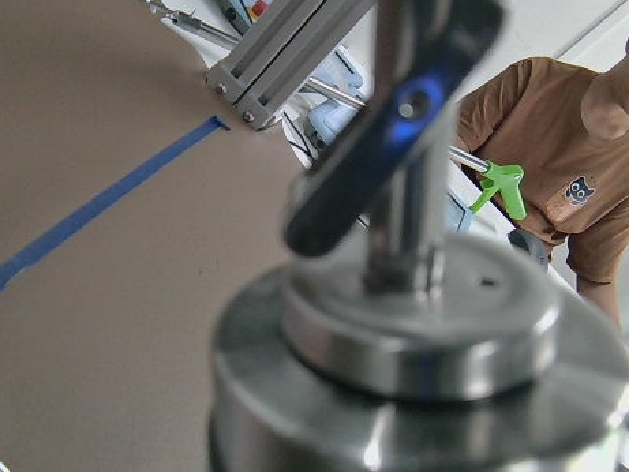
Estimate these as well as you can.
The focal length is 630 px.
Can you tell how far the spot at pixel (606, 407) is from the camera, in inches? I'd estimate 5.1 inches.
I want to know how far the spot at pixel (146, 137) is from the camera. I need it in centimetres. The spot at pixel (146, 137) sits about 45.6 centimetres away.
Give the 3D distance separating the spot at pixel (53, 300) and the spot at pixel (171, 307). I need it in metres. Looks like 0.072 metres.
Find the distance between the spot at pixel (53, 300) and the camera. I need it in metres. Its depth is about 0.323 metres.
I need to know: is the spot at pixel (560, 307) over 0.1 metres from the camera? yes
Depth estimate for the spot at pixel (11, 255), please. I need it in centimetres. The spot at pixel (11, 255) sits about 32.2 centimetres away.
